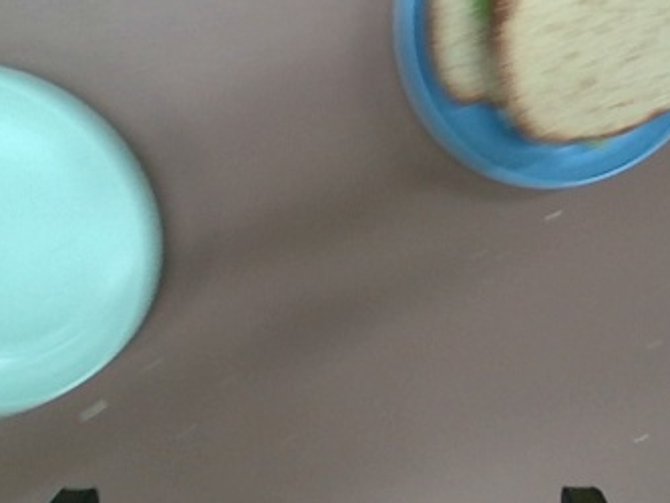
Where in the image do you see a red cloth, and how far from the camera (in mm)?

not visible

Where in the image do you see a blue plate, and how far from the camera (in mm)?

(576, 159), 472 millimeters

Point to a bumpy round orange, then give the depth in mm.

not in this picture

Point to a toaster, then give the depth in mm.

no toaster in view

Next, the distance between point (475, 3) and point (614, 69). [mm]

85 millimeters

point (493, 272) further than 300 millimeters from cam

yes

